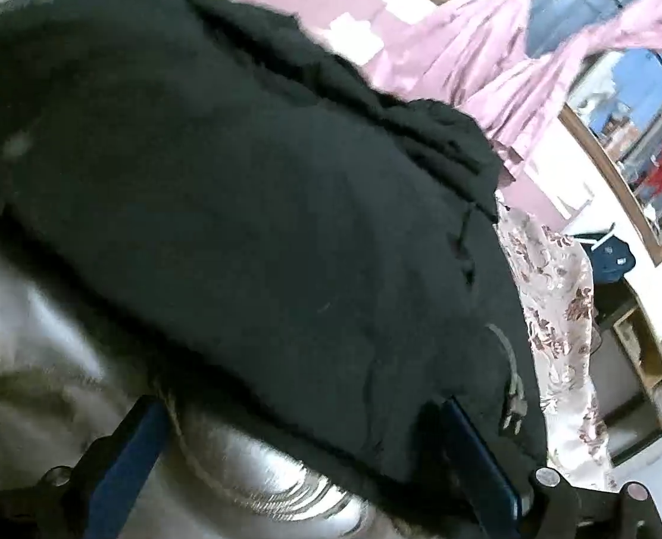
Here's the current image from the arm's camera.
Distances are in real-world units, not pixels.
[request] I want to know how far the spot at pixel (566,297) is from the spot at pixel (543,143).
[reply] Just about 645mm.
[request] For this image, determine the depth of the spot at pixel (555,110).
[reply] Somewhere near 1104mm.
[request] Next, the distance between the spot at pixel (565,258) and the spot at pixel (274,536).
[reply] The distance is about 1300mm.
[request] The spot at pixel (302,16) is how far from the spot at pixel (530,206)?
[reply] 1186mm or so.
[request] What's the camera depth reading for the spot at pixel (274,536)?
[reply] 108mm from the camera.
